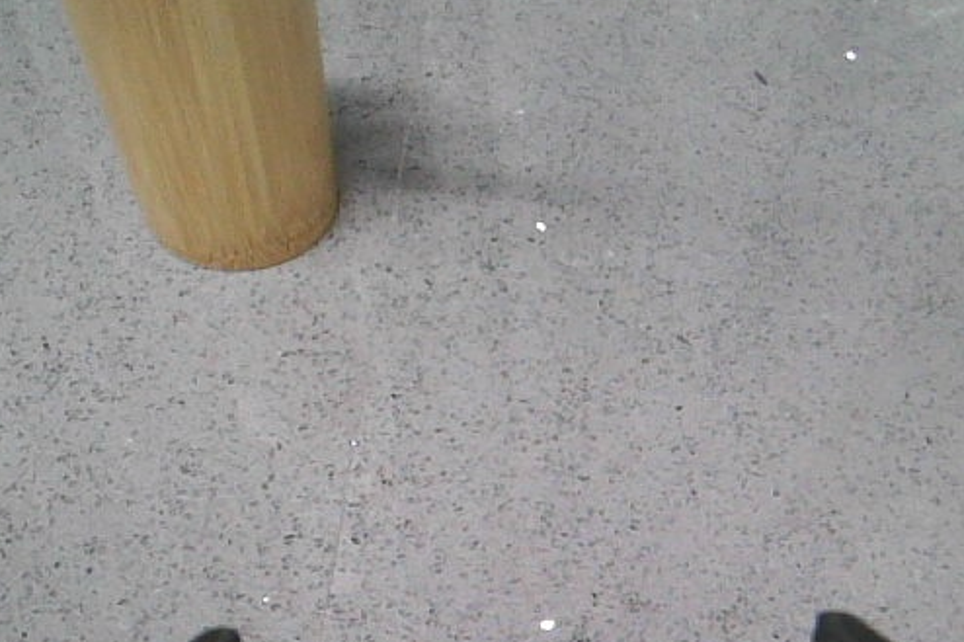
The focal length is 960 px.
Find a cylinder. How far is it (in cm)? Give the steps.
Position in the image: (207, 71)
Edges: (113, 131), (327, 106)
Size in the image = sqrt((327 - 113)^2 + (131 - 106)^2) = 215 px
Actual size ≈ 7.2 cm
Distance from the camera = focal length * actual size / size in the image = 960 * 7.2 / 215 = 32.1 cm
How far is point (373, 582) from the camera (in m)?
0.32
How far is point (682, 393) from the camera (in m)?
0.37
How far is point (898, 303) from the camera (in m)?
0.40
